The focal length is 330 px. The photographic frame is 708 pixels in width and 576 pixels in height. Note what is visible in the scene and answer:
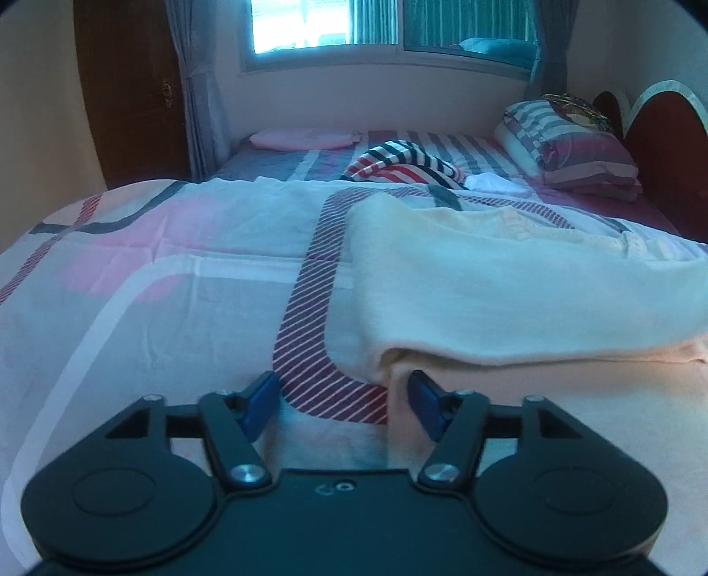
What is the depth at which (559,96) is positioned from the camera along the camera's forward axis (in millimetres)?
1103

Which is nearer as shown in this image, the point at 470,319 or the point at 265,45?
the point at 470,319

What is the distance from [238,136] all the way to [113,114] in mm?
997

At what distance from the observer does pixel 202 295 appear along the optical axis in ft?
0.701

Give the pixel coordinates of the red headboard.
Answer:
(664, 146)

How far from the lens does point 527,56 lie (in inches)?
52.27

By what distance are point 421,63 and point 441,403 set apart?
1852mm

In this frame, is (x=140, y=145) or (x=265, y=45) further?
(x=140, y=145)

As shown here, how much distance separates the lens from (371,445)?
13.7 cm

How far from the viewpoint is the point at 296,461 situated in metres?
0.132

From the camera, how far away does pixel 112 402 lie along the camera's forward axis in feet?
0.477

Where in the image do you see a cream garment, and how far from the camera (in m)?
[509, 284], 0.208 m

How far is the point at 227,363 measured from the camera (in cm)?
17.2

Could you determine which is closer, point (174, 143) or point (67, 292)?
point (67, 292)

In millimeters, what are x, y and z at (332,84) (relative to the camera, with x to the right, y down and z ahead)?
(-69, -1146, 1485)

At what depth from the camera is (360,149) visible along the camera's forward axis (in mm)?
1353

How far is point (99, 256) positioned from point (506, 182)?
1087mm

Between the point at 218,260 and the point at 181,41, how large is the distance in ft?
5.961

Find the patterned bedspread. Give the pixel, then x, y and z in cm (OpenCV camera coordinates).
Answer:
(177, 266), at (-13.3, -2.7, 23.9)

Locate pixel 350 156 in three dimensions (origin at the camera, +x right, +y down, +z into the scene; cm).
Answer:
(2.1, -59.4, 127.2)
